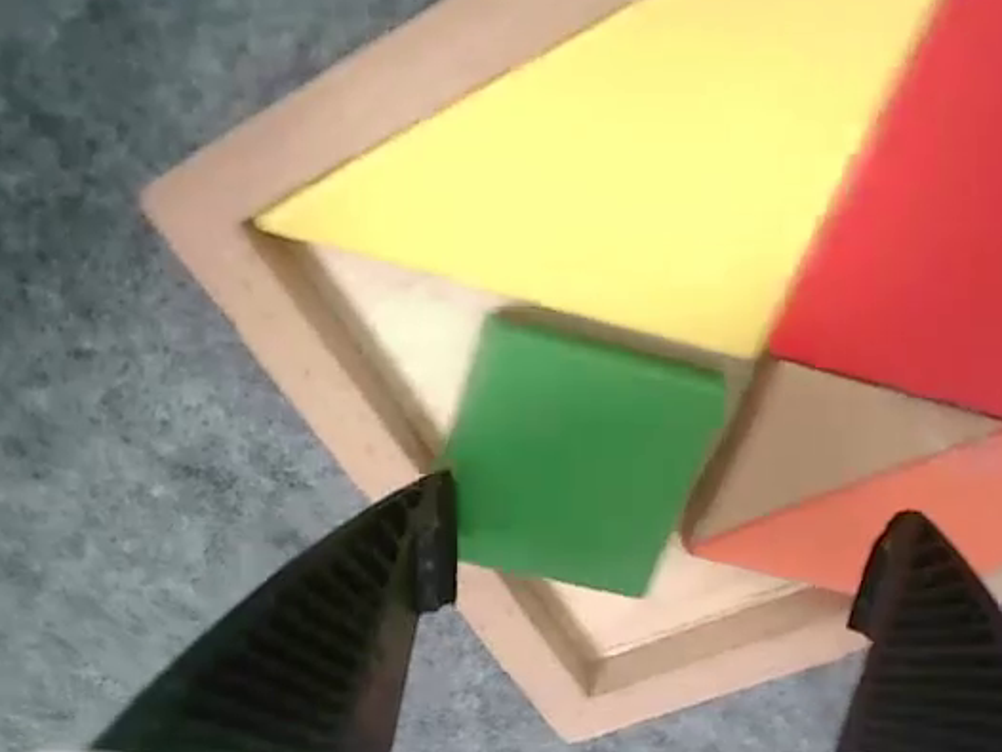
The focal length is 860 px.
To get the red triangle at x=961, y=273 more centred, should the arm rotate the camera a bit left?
No
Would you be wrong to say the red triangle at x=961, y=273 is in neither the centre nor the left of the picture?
No
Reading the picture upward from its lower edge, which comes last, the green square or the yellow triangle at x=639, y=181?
The yellow triangle
